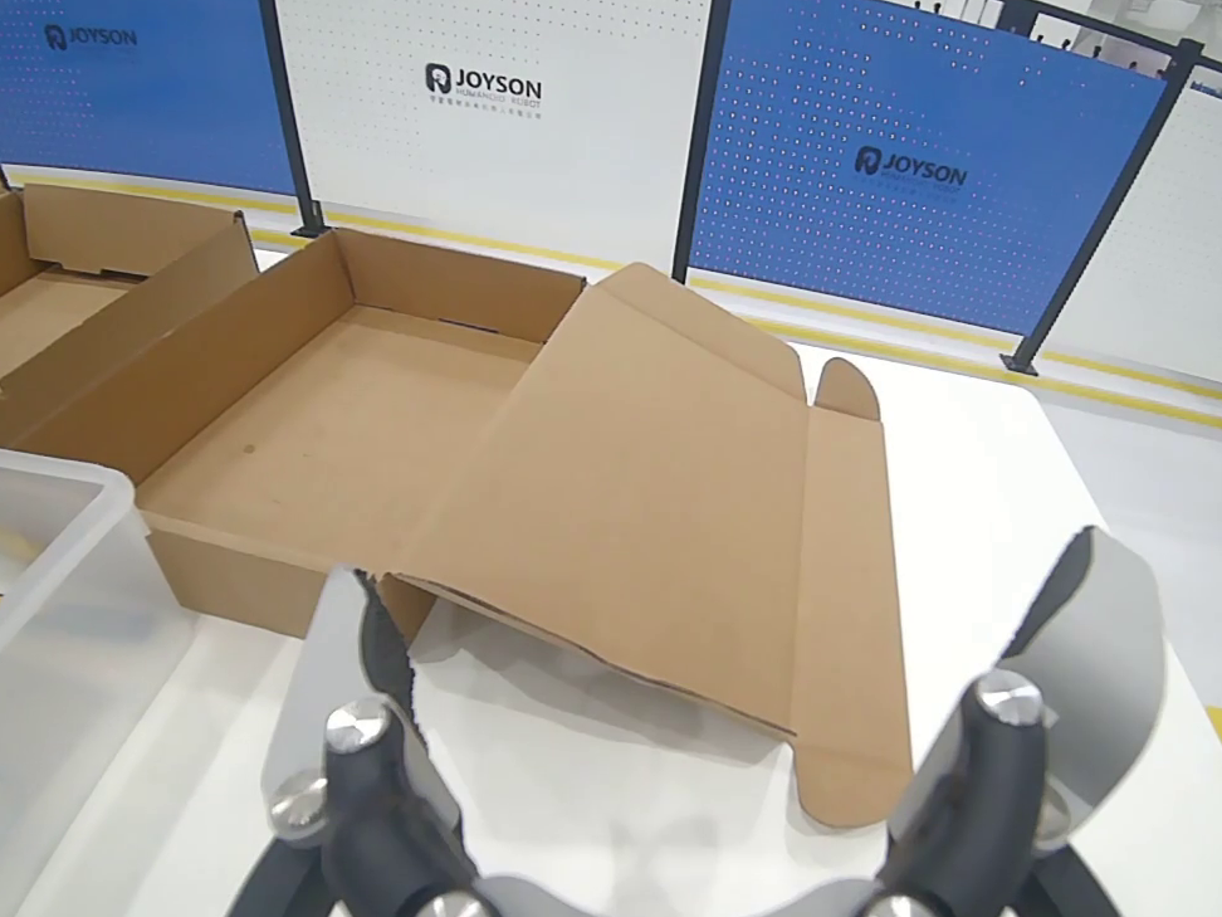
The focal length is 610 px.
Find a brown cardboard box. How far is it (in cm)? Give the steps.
Pixel: (615, 467)
Edge pixels: (149, 344), (896, 600)
Size in pixels = sqrt((896 - 149)**2 + (600 - 344)**2) = 790 px
Actual size ~ 48.1 cm
Depth = focal length * actual size / size in pixels = 610 * 48.1 / 790 = 37.1 cm
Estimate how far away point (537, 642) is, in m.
0.321
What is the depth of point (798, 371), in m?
0.517
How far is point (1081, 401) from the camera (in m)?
2.317
